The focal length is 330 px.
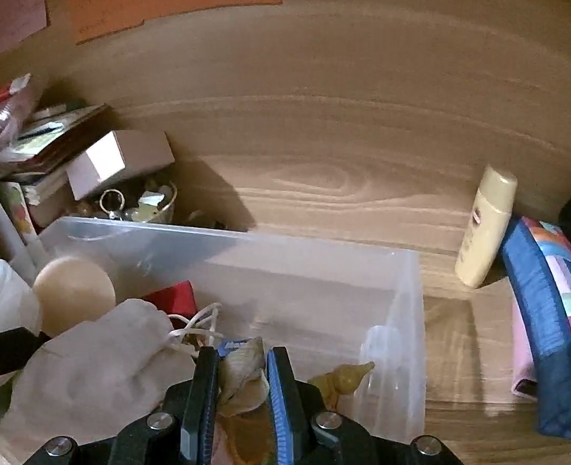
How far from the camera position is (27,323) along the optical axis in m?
0.109

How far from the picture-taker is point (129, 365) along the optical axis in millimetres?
119

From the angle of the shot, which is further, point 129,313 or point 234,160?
point 234,160

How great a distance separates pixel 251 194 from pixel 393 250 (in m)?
0.171

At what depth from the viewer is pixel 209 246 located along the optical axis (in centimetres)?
19.1

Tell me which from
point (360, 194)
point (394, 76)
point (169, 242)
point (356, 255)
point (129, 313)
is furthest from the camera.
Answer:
point (360, 194)

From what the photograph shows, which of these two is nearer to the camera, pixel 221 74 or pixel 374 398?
pixel 374 398

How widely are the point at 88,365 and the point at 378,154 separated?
251 millimetres

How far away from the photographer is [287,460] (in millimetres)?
63

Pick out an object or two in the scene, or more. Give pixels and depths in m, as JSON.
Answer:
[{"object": "red block", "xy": [173, 297], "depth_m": 0.198}, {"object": "cream tube", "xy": [485, 227], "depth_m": 0.222}, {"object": "pale spiral seashell", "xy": [242, 374], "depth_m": 0.109}, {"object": "white drawstring pouch", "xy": [96, 366], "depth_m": 0.112}]

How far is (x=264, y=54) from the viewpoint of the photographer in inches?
9.27

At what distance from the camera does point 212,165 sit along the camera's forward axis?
0.298 m

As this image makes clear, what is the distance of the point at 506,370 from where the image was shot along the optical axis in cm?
18.3

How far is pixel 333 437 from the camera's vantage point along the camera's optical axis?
6.7 centimetres

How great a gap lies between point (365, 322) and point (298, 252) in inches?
2.50

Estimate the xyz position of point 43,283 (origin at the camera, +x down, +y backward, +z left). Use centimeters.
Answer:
(2.5, -14.8, 13.7)

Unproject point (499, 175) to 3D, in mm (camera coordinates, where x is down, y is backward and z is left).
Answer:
(-46, -202, -158)

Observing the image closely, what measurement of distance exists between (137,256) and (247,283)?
3.27 inches
